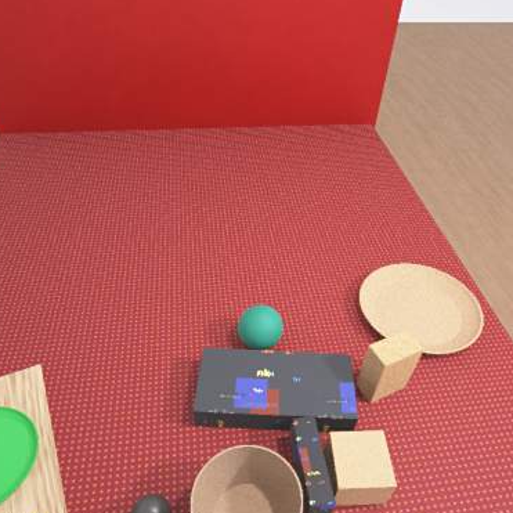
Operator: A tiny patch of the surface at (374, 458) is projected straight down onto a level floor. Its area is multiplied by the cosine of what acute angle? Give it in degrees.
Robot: 0
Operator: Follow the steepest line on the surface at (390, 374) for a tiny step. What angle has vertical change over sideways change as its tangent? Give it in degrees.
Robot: 90
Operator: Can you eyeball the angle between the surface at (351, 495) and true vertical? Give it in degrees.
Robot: 0
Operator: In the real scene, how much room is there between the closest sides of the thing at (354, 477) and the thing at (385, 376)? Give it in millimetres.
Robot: 68
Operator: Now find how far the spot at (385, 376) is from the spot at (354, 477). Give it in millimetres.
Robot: 140
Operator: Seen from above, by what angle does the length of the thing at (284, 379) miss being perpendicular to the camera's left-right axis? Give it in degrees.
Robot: 88
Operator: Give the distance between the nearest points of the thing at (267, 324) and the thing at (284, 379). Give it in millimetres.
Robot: 14
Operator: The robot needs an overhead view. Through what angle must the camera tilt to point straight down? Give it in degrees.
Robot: 49
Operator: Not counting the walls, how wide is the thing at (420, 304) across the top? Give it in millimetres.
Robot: 190
